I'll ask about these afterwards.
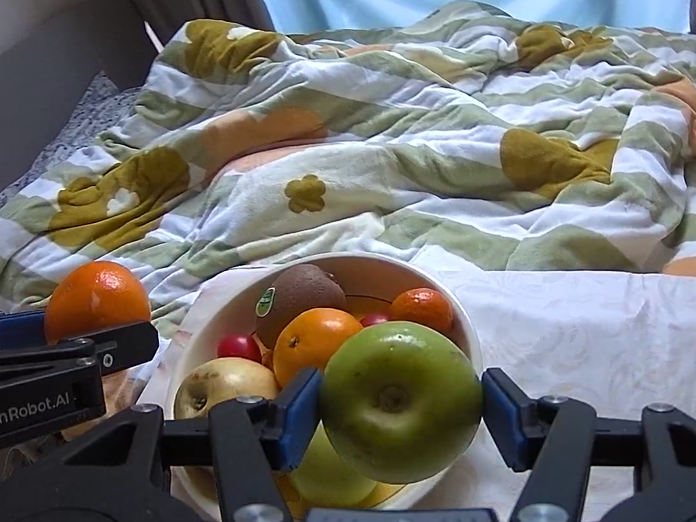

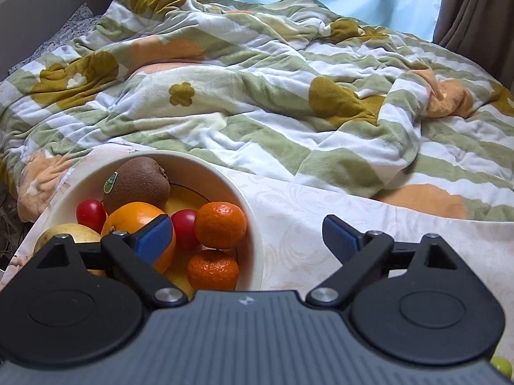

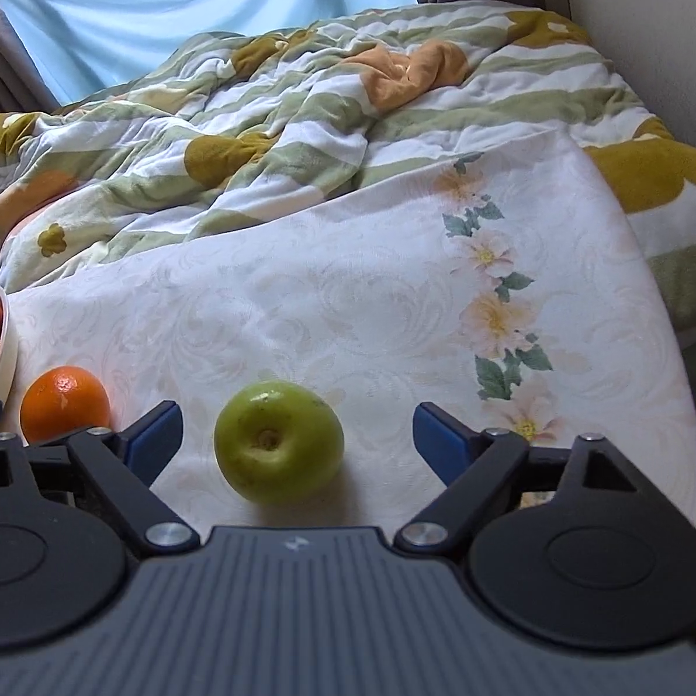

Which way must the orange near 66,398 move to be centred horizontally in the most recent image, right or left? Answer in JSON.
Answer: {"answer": "right"}
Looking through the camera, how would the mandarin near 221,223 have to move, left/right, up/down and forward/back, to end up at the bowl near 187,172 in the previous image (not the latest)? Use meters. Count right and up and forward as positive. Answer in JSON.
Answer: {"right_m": -0.034, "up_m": 0.029, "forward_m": 0.057}
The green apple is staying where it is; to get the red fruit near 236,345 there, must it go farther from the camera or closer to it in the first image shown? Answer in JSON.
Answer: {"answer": "closer"}
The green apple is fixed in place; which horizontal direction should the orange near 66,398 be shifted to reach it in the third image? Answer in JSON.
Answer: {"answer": "right"}
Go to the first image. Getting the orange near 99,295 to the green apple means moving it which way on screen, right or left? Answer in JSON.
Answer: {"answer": "right"}
